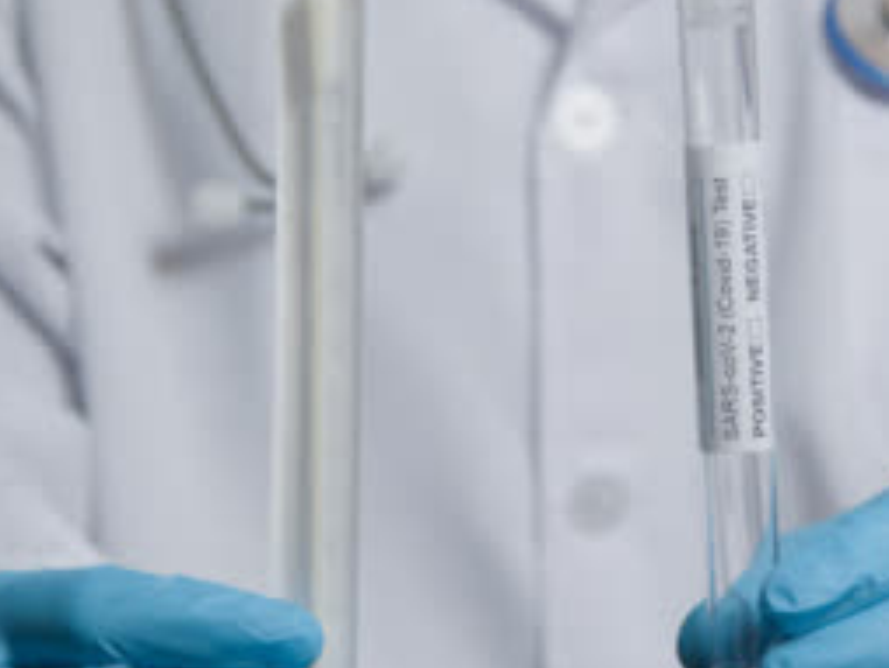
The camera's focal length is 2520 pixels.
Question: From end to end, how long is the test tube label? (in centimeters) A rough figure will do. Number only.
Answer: 6

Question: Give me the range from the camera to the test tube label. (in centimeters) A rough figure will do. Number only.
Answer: 49

